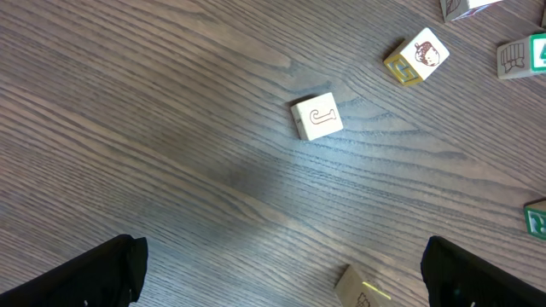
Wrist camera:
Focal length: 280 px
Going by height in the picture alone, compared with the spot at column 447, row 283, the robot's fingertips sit higher.
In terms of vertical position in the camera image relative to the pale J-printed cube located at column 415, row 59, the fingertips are further down.
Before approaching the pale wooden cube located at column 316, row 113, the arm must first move 33 mm right and 6 mm up.
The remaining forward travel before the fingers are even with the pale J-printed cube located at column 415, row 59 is 158 mm.
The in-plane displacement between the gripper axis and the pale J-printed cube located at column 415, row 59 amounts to 112 mm right and 44 mm up.
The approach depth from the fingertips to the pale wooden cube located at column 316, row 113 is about 134 mm.
